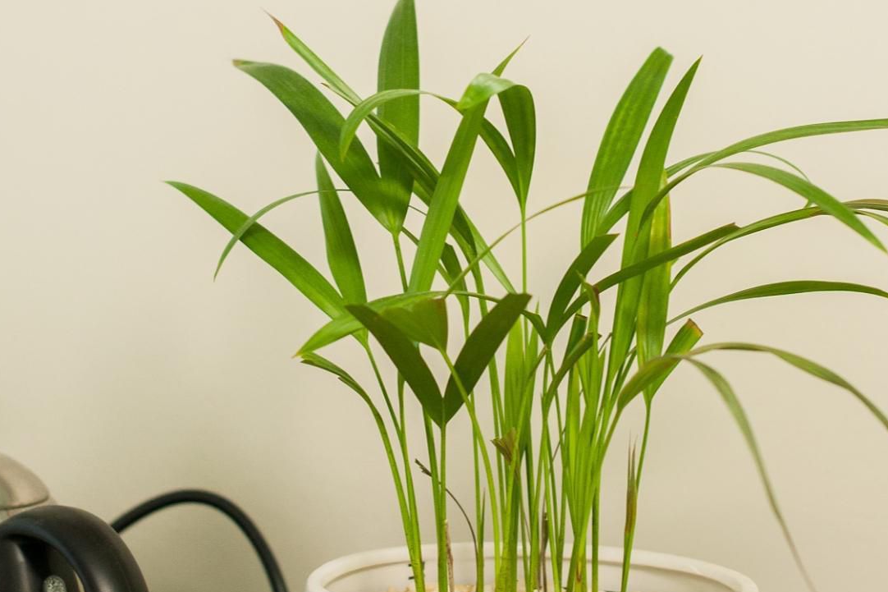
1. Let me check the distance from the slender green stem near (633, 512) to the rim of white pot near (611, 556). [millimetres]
About 69 millimetres apart.
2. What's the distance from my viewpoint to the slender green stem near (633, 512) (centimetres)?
The depth is 75.8 centimetres.
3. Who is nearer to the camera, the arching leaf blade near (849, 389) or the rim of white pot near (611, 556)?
Going with the arching leaf blade.
